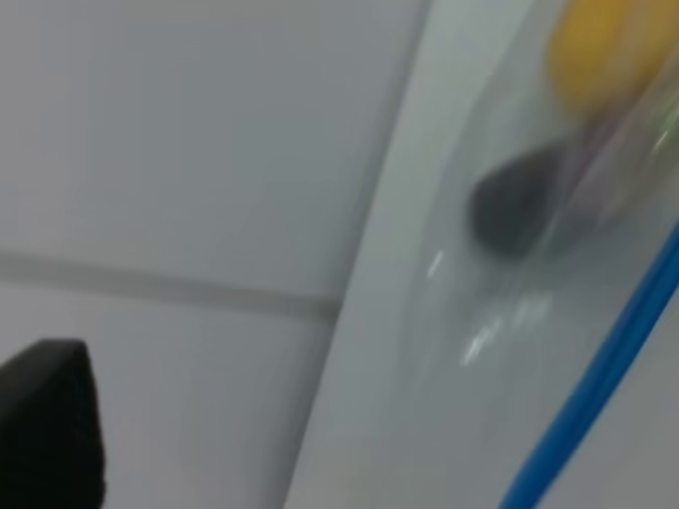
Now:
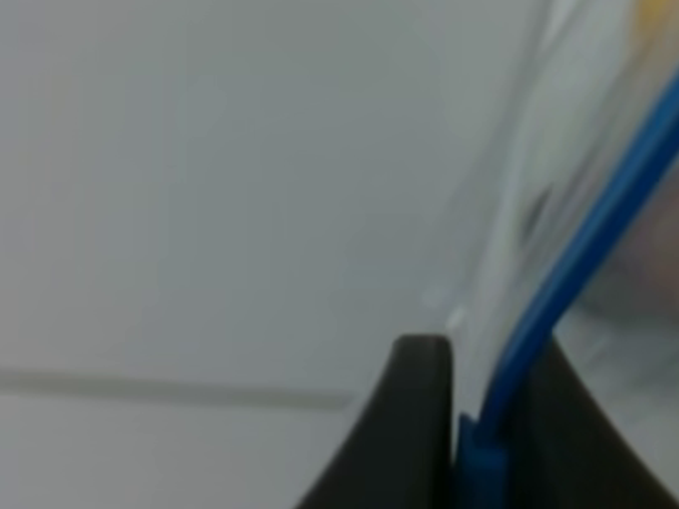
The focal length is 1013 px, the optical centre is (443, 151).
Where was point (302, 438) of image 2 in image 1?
[293, 321]
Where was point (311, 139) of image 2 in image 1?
[300, 110]
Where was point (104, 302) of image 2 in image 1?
[169, 221]
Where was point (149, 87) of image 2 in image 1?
[201, 70]
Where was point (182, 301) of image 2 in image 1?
[219, 221]
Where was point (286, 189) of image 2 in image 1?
[285, 144]
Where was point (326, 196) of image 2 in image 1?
[309, 150]
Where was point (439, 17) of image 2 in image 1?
[379, 31]
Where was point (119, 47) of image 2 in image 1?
[183, 42]
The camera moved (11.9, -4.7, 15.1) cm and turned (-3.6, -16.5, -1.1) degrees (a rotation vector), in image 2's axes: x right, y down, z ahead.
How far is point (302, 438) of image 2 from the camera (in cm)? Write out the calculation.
In image 1: (293, 321)
Lens distortion: small
With the camera's turn undone = (293, 321) rotated by (3.6, 16.5, 1.1) degrees = (584, 255)
Disparity in x = 584 - 302 = 282 px
Pixels from centre = 584 - 443 = 141 px
Depth = (focal length × move right - pixels from centre × move ahead) / disparity = (1013 × 11.9 - 141 × 15.1) / 282 = (12054.7 - 2129.1) / 282 = 9925.6 / 282 = 35.2 cm
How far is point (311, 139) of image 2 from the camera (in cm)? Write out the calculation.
In image 1: (300, 110)
Lens distortion: small
With the camera's turn undone = (300, 110) rotated by (3.6, 16.5, 1.1) degrees = (595, 46)
Disparity in x = 595 - 311 = 284 px
Pixels from centre = 595 - 443 = 152 px
Depth = (focal length × move right - pixels from centre × move ahead) / disparity = (1013 × 11.9 - 152 × 15.1) / 284 = (12054.7 - 2295.2) / 284 = 9759.5 / 284 = 34.4 cm
